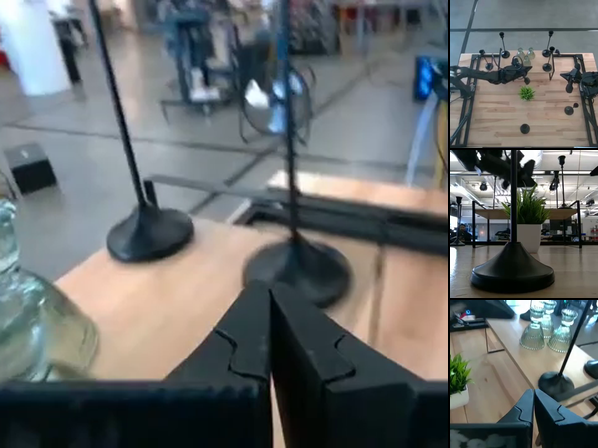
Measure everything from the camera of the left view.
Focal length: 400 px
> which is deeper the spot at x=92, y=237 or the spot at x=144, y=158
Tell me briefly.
That would be the spot at x=144, y=158.
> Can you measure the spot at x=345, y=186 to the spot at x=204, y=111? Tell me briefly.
Somewhere around 12.1 feet.
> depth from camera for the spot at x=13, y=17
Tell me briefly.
Depth: 16.4 feet.
